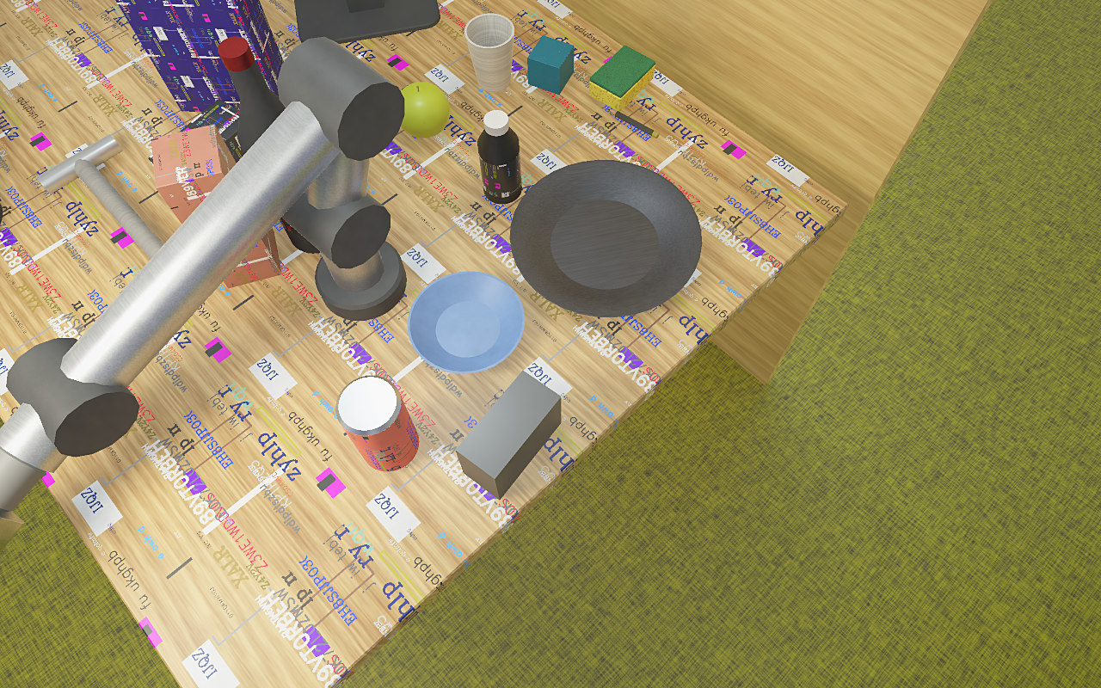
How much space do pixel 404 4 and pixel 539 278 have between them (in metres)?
0.558

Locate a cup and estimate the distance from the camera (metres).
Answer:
[491, 58], 1.064 metres

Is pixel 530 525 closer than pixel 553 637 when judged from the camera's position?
No

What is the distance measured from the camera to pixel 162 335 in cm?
75.4

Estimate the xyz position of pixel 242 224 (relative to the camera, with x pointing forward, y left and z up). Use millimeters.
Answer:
(732, 295, 115)

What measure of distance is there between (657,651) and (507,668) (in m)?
0.274

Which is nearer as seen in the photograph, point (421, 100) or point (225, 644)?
point (225, 644)

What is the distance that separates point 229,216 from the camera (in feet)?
2.383

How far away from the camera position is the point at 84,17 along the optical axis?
47.69 inches

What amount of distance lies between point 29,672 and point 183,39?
1159 millimetres

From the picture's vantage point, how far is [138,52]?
117.5 centimetres

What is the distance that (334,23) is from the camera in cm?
118.6

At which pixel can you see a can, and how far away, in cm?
[378, 422], 75.9 cm

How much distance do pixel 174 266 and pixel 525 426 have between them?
0.377m

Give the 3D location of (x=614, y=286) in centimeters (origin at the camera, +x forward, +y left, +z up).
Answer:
(96.8, -8.1, 7.2)

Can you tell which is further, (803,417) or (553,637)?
(803,417)

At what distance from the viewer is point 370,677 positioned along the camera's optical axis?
4.508ft

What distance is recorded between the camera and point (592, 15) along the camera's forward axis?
127.8 centimetres

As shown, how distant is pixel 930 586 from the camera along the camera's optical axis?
4.722ft
